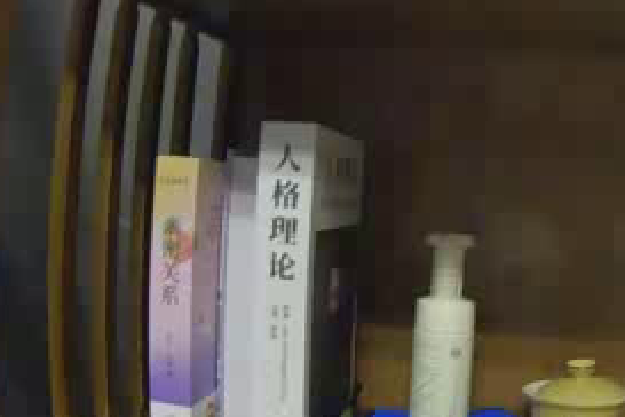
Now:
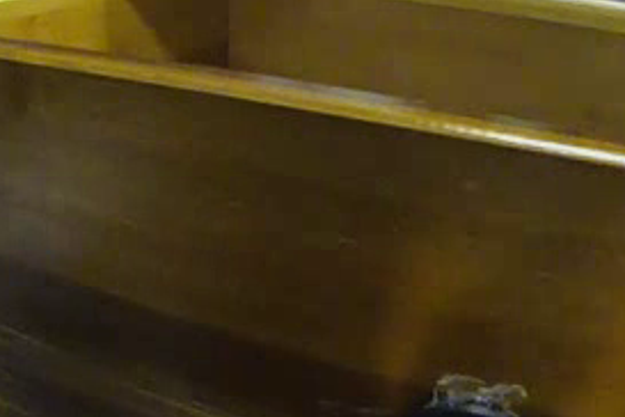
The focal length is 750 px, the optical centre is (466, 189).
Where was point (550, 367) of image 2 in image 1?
out of view
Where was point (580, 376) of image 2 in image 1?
out of view
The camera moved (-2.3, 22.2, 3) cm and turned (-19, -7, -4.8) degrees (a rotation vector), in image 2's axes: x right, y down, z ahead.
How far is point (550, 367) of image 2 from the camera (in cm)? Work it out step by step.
Match in image 1: out of view, so can't triangulate
Depth ≈ 13.4 cm
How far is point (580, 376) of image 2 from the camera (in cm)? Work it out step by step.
Match in image 1: out of view, so can't triangulate
Depth ≈ 13.4 cm
